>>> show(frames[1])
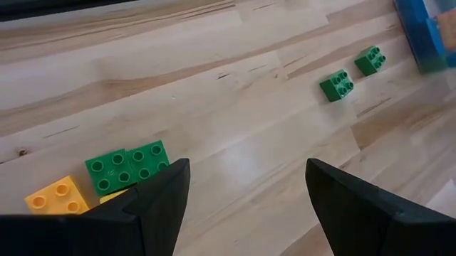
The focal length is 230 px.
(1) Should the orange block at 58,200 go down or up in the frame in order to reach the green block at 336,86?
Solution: up
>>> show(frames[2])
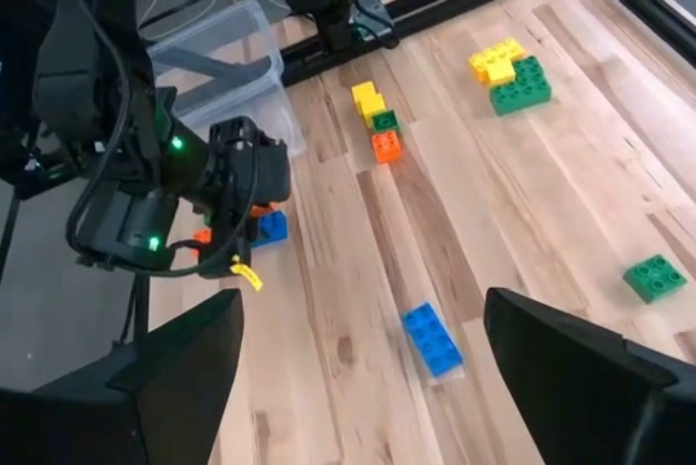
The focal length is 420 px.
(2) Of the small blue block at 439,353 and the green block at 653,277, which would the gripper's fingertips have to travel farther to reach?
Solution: green block
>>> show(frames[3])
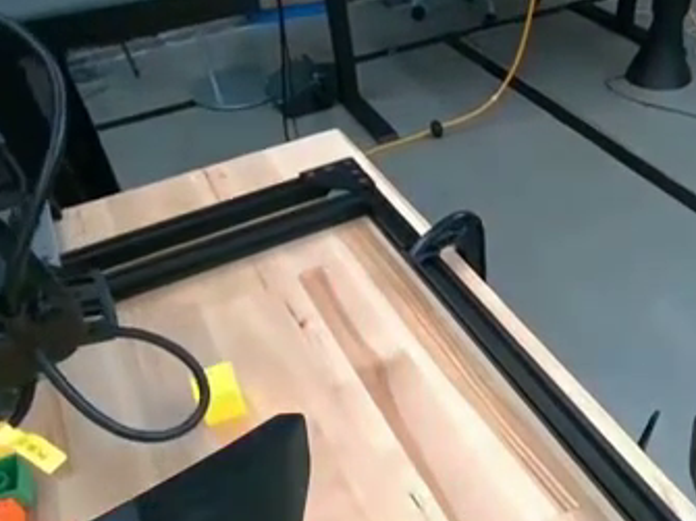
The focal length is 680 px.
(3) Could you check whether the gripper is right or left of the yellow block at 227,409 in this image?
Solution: right
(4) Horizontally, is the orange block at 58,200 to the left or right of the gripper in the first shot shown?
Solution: left
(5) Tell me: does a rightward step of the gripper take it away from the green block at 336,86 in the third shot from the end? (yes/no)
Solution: No
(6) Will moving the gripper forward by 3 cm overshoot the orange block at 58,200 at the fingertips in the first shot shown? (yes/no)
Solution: No
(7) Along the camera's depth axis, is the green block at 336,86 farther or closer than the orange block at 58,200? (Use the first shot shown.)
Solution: farther
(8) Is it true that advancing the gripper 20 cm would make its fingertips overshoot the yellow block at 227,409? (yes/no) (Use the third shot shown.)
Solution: No
